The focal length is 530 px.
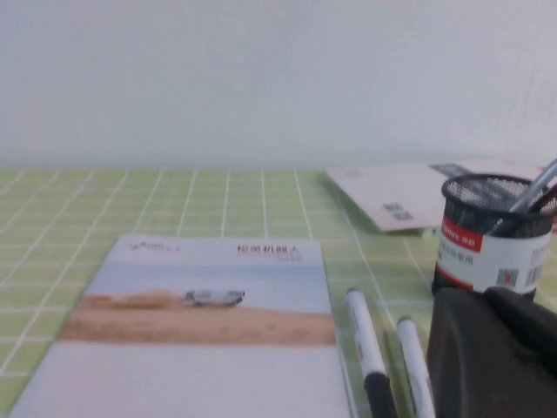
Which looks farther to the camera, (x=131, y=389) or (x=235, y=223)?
(x=235, y=223)

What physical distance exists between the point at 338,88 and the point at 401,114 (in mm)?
100

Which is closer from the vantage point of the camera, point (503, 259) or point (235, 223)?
point (503, 259)

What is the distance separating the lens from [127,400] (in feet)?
1.113

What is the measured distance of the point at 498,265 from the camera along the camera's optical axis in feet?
1.326

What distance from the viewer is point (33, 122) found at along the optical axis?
0.752 meters

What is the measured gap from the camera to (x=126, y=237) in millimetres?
557

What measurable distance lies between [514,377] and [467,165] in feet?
2.324

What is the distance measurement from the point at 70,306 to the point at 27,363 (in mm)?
72

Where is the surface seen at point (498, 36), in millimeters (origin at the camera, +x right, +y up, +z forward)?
(303, 243, 717)

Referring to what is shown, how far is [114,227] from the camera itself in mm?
581

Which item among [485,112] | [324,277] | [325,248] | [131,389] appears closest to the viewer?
[131,389]

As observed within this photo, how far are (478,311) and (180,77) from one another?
679 millimetres

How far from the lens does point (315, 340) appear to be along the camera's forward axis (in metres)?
0.399

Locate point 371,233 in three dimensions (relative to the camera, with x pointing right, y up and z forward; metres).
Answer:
(0.107, -0.019, 0.575)

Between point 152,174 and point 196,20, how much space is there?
21.6 cm

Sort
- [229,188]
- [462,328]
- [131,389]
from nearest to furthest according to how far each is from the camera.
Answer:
1. [462,328]
2. [131,389]
3. [229,188]

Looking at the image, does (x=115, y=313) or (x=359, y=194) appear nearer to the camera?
(x=115, y=313)

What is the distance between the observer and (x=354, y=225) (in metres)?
0.595

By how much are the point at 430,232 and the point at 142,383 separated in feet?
1.121

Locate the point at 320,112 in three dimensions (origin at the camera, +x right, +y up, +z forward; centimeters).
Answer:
(6.8, 14.9, 75.9)

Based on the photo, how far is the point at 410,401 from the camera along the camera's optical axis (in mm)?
344

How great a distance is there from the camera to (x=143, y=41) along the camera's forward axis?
0.707m
